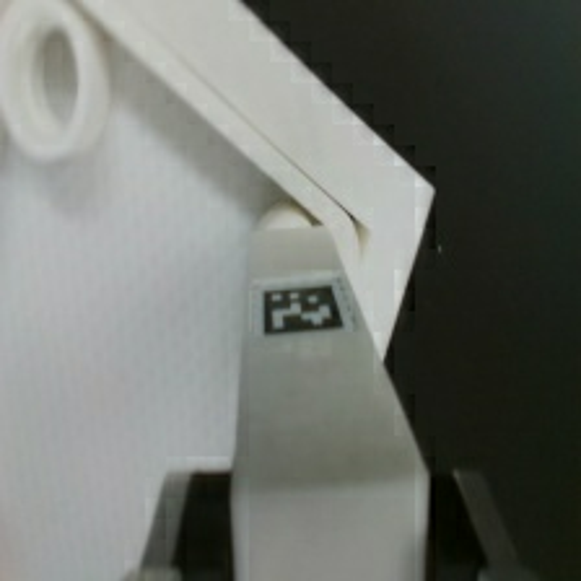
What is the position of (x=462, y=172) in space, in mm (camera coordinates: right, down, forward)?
(81, -31, 199)

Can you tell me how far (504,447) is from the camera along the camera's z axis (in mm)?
220

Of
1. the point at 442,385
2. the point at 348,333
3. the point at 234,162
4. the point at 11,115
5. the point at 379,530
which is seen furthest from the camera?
the point at 442,385

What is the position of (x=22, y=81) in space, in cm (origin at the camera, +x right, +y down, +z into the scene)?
(-10.4, -4.4, 15.6)

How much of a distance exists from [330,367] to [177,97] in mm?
123

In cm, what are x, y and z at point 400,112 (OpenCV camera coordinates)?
(5.0, -4.6, 19.2)

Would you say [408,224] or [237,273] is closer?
[408,224]

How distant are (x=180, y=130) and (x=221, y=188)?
0.074 feet

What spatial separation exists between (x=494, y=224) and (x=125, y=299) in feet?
0.58

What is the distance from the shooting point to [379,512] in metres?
0.07

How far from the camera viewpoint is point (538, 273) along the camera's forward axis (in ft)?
0.69

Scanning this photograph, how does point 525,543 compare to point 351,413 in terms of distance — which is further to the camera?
point 525,543

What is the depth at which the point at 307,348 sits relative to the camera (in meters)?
0.09

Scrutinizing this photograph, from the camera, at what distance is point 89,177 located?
0.592ft

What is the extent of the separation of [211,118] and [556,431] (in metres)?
0.20

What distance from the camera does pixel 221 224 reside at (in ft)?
0.62

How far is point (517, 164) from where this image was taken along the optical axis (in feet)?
0.66

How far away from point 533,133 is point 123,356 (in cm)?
20.5

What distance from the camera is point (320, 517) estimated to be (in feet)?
0.22

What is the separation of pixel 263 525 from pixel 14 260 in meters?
0.17

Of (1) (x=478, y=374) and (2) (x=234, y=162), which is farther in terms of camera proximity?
(1) (x=478, y=374)

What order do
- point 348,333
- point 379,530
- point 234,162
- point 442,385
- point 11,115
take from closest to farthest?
point 379,530, point 348,333, point 11,115, point 234,162, point 442,385

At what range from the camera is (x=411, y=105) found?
0.630 ft
